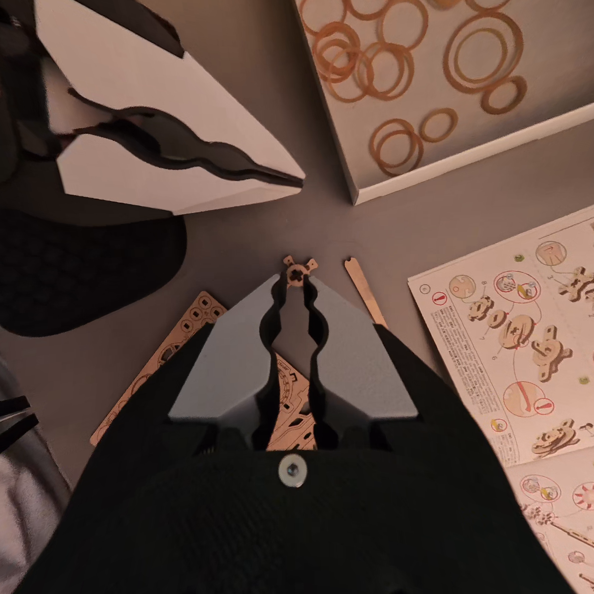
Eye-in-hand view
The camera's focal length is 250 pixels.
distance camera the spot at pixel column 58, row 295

Somewhere near 18.6 centimeters.

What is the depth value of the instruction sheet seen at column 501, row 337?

It's 15.5 centimeters away.

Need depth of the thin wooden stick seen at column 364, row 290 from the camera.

Roughly 17.2 centimeters from the viewpoint.

